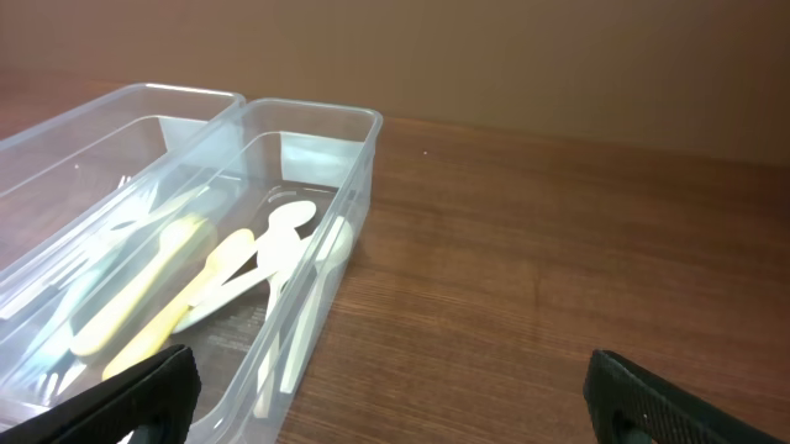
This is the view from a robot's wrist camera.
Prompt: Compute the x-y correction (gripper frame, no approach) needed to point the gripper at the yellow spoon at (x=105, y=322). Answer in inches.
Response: 8.2 in left / 4.5 in down.

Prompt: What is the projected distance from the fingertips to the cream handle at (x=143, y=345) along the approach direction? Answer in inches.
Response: About 5.0 in.

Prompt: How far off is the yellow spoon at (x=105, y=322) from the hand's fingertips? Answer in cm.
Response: About 28.4 cm.

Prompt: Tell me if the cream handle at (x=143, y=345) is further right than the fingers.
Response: Nope.

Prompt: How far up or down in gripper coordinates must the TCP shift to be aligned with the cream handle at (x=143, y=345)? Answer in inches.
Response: 4.3 in down.

